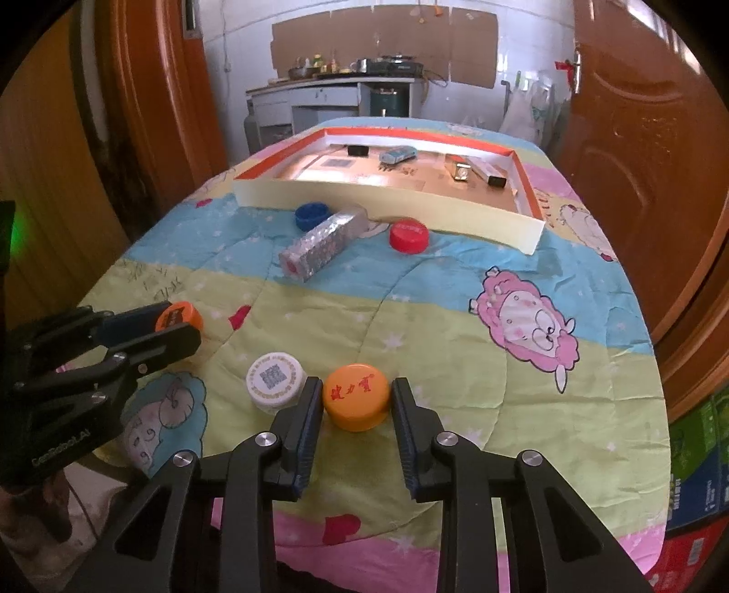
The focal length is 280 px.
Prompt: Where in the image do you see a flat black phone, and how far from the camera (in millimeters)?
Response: I don't see any flat black phone in this image.

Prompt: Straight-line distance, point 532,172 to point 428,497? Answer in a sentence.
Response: Going straight from point 532,172 to point 428,497 covers 462 mm.

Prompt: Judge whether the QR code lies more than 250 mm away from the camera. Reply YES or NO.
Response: NO

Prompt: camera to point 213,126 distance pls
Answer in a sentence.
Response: Point 213,126 is at a depth of 317 mm.

